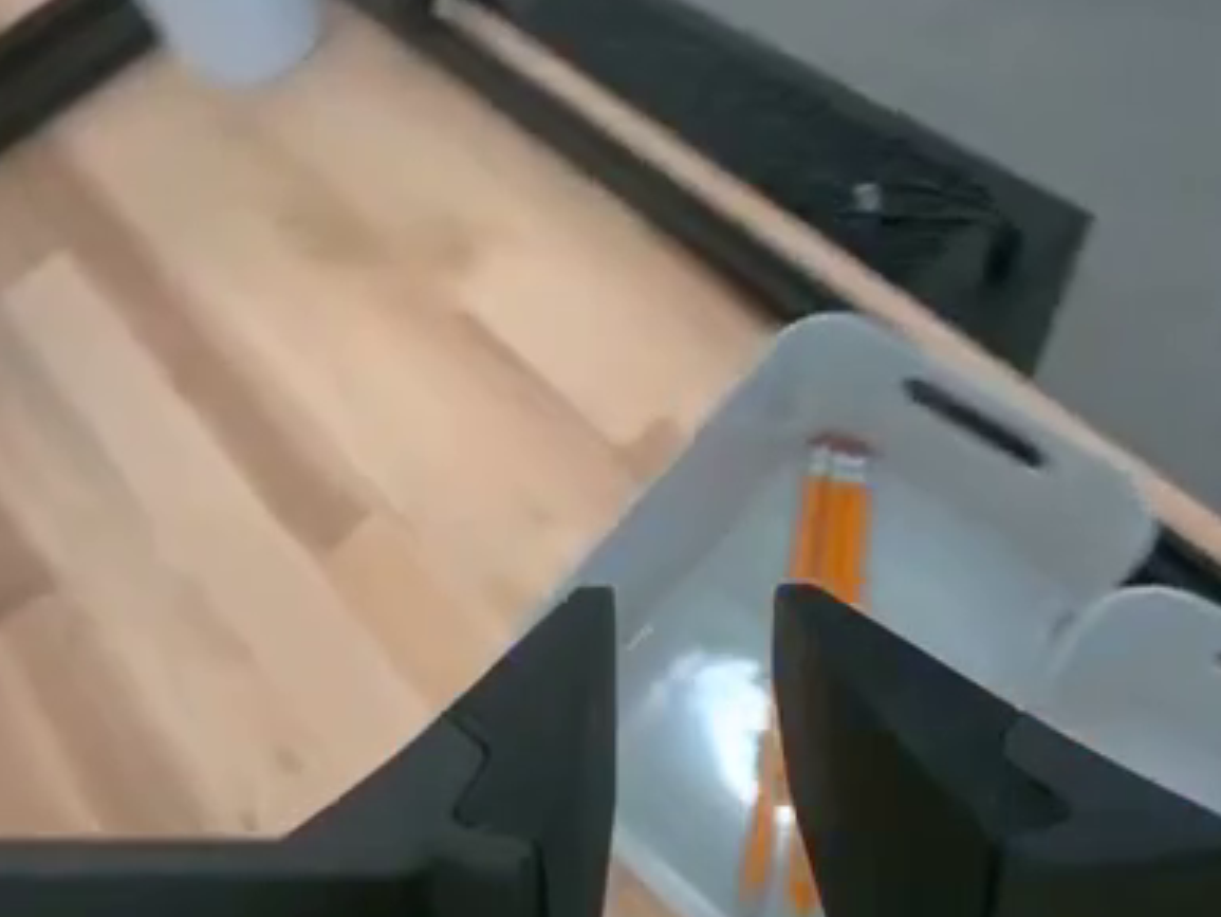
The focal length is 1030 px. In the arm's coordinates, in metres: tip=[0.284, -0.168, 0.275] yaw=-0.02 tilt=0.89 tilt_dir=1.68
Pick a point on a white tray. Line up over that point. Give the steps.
White tray: pixel (1013, 528)
Going straight down, the gripper lands at: (753, 903)
Offset right in the image ≈ 0.106 m
Offset up in the image ≈ 0.127 m
Image right, in the arm's axes = (cos(yaw), sin(yaw)) = (cos(-0.02), sin(-0.02)) = (1.000, -0.020)
Image up, in the arm's axes = (-sin(yaw), cos(yaw)) = (0.020, 1.000)
Move = offset right × image right + offset up × image up = 0.106 × (1.000, -0.020) + 0.127 × (0.020, 1.000) = (0.109, 0.125) m
Goal = tip + move = (0.284, -0.168) + (0.109, 0.125) = (0.393, -0.043) m
Distance to move = √(0.109² + 0.125²) = 0.166 m
Lined up before the move (within 0.02 m)? 0.166 ≥ 0.02, so no
